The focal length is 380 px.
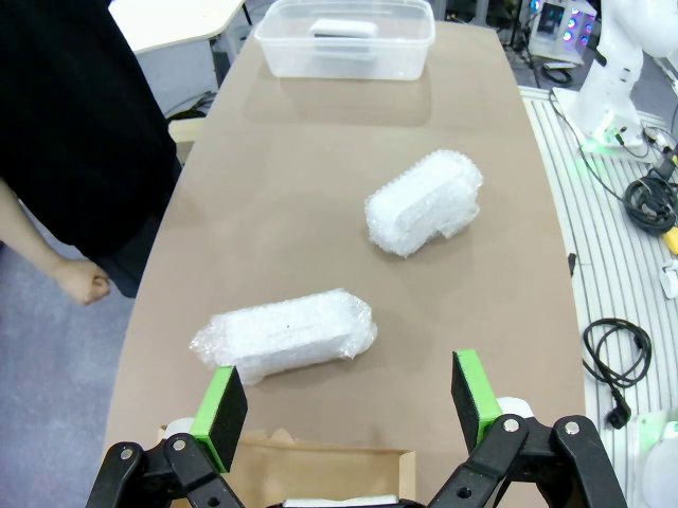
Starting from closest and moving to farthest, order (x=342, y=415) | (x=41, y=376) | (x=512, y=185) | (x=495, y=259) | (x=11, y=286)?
1. (x=342, y=415)
2. (x=495, y=259)
3. (x=512, y=185)
4. (x=41, y=376)
5. (x=11, y=286)

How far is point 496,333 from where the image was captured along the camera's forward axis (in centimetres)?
44.0

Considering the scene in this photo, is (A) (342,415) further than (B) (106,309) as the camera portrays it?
No

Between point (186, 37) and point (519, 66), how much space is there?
2.110m

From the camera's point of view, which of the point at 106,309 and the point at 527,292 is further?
the point at 106,309

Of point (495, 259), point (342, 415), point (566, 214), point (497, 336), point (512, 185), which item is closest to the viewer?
point (342, 415)

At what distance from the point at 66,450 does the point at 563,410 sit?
1797 millimetres

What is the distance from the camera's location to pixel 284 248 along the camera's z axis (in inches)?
20.15

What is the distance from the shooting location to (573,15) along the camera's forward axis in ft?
6.297

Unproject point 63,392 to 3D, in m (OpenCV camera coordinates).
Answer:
(-1.266, 0.592, 1.341)

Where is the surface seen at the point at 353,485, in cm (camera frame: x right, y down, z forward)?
(1.1, 24.1, 36.6)

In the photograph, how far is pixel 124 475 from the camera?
0.276ft

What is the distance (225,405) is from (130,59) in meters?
0.665

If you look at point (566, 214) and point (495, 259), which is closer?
point (495, 259)

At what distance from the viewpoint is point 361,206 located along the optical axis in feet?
1.764

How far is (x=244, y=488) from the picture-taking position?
365 mm

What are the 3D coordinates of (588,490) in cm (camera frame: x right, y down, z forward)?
(6.0, 5.6, 6.8)

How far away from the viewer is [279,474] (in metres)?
0.374

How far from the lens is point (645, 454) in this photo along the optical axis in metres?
0.438

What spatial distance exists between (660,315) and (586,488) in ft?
2.449

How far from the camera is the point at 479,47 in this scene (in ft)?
2.417

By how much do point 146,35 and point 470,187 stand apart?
40.15 inches

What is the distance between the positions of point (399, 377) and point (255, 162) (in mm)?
391
